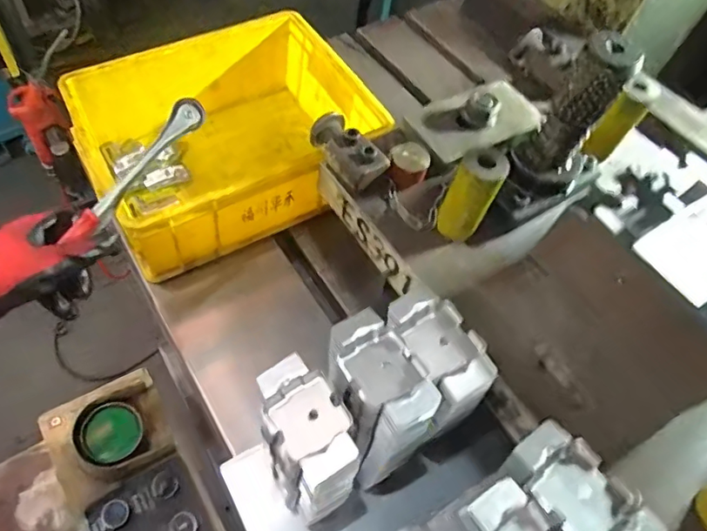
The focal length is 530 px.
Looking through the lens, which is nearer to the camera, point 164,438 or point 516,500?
point 516,500

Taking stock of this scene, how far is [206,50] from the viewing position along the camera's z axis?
0.676 m

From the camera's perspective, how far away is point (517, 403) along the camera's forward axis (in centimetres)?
48.8

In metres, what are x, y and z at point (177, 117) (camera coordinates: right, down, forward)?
(-0.153, -0.128, 0.432)

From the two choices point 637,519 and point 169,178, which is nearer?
point 637,519

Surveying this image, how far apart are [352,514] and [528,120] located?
46.8cm

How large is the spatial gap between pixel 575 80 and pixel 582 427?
0.294 m

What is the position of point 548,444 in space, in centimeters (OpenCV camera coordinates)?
(13.5, 12.6, 40.3)

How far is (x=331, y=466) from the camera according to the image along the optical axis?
1.197ft

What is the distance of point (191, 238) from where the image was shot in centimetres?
59.9

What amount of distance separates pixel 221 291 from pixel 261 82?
0.343m

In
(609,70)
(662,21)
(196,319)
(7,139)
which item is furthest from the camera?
(7,139)

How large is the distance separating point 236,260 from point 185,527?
313 millimetres

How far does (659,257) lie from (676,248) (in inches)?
0.77

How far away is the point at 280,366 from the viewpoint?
0.404 meters

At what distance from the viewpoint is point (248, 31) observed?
2.289 feet

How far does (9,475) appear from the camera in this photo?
1243mm

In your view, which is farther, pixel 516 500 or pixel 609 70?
pixel 609 70

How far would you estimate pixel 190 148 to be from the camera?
0.704m

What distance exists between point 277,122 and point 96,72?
0.256 meters

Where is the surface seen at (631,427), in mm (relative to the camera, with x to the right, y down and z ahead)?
(222, 130, 468)

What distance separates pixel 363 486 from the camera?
0.518 meters

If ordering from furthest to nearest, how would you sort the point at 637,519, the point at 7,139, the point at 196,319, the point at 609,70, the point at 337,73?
the point at 7,139 > the point at 337,73 > the point at 196,319 > the point at 609,70 > the point at 637,519
